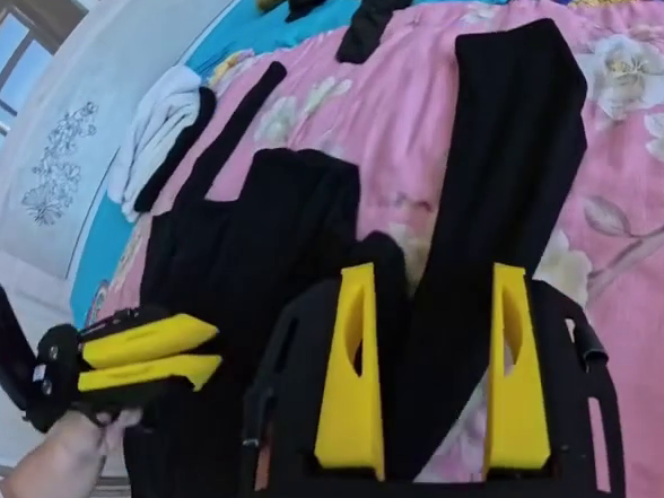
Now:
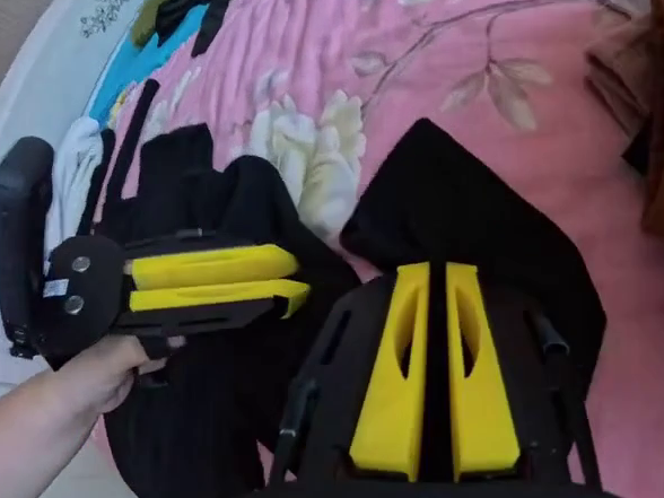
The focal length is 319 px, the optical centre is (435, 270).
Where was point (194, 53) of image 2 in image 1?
[341, 57]
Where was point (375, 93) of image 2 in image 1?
[611, 266]
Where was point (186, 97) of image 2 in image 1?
[326, 112]
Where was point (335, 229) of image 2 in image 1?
hidden
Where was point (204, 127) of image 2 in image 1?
[354, 171]
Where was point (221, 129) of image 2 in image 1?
[381, 190]
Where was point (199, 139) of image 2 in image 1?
[344, 185]
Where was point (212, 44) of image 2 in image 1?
[371, 59]
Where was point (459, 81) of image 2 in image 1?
out of view
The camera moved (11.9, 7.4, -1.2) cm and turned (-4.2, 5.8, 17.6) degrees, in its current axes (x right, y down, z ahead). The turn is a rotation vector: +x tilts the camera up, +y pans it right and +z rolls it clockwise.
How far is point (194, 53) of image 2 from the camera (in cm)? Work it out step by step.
Match in image 1: (341, 57)
Lens distortion: too large to triangulate
Depth by eye ≈ 32.8 cm
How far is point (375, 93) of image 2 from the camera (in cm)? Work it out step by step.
Match in image 1: (611, 266)
Lens distortion: too large to triangulate
Depth by eye ≈ 19.5 cm
